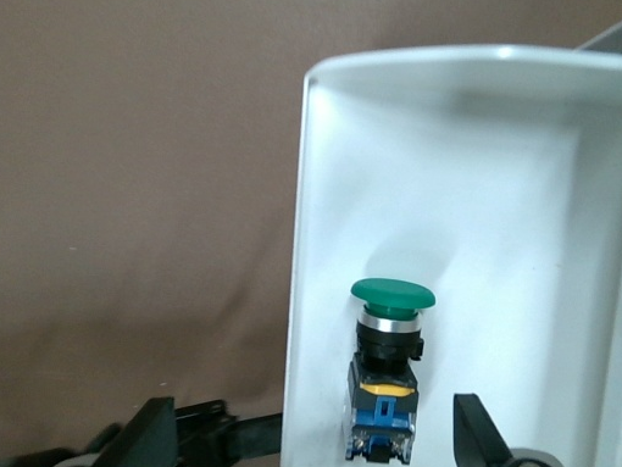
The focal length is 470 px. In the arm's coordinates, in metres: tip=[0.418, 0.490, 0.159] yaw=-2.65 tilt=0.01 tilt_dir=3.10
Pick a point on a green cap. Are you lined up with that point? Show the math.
Green cap: pixel (393, 298)
Going straight down, the gripper lands at: (321, 335)
Error right in the image ≈ 0.032 m
Error up in the image ≈ 0.027 m
Image right, in the arm's axes = (cos(yaw), sin(yaw)) = (cos(-2.65), sin(-2.65)) = (-0.882, -0.472)
Image up, in the arm's axes = (-sin(yaw), cos(yaw)) = (0.472, -0.882)
Move = error right · image right + error up · image up = 0.032 · (-0.882, -0.472) + 0.027 · (0.472, -0.882) = (-0.015, -0.039) m
New position = tip + move = (0.418, 0.490) + (-0.015, -0.039) = (0.403, 0.451) m
Length of the move = √((-0.015)² + (-0.039)²) = 0.042 m
Lined up (within 0.02 m)? 0.042 ≥ 0.02, so no
